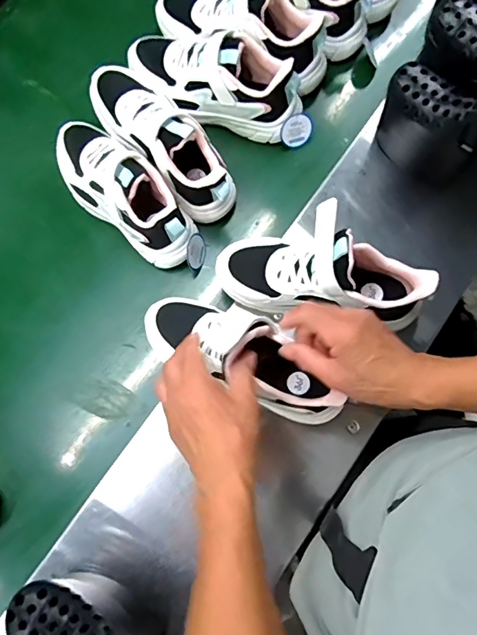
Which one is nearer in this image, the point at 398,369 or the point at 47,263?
the point at 398,369

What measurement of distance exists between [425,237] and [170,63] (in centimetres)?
42.1

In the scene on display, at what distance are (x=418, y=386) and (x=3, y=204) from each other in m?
0.587

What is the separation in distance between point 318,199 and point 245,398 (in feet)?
1.112

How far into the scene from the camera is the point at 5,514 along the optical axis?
0.574 meters

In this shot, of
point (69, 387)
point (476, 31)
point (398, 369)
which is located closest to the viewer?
point (398, 369)

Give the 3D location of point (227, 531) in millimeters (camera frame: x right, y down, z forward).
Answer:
(-8, 162, 352)

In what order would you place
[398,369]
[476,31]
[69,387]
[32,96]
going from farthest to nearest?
[32,96] > [69,387] > [476,31] > [398,369]

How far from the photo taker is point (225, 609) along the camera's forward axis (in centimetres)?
31.6

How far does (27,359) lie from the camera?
60.2 cm

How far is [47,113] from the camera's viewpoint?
0.680 metres

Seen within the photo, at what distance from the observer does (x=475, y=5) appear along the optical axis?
0.501 meters

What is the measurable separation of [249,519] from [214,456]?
56 mm

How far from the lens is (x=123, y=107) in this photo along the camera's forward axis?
0.592 m

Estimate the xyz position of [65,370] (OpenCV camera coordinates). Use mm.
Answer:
(-225, 69, 606)

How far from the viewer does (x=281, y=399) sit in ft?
1.607

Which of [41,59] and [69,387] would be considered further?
[41,59]

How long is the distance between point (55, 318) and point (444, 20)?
57.9 centimetres

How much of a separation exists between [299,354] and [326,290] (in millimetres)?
95

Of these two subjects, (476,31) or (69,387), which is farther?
(69,387)

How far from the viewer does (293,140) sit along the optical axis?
66.7cm

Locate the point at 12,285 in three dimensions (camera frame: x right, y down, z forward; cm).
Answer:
(-30.2, -4.3, 62.3)

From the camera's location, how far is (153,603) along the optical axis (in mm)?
522
